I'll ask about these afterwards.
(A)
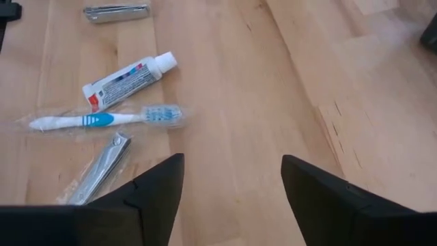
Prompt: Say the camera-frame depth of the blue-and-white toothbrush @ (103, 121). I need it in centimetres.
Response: Somewhere near 21.2 cm.

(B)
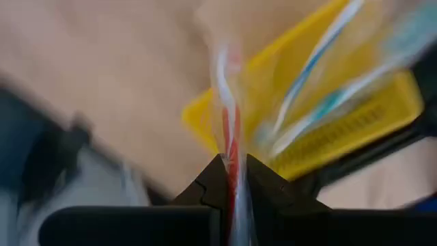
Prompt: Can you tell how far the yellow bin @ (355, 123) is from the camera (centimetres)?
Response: It's 18.4 cm away.

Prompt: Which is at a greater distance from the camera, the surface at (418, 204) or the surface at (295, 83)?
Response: I think the surface at (418, 204).

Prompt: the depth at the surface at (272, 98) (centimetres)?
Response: Approximately 19.4 cm.

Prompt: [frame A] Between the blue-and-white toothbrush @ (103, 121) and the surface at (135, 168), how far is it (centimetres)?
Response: Straight line: 5.6 cm.

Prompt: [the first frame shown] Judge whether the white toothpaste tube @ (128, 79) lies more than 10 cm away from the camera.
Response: Yes.

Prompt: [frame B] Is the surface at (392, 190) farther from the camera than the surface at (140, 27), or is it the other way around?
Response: The farther one is the surface at (392, 190).

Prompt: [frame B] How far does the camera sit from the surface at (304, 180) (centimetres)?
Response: Somewhere near 19.6 cm.

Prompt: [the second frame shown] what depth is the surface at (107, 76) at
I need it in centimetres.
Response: About 23.2 cm from the camera.

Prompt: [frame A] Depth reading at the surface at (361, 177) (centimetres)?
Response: Maybe 18.0 cm.

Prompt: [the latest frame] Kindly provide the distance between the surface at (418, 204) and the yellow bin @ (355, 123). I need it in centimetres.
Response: Close to 20.7 cm.

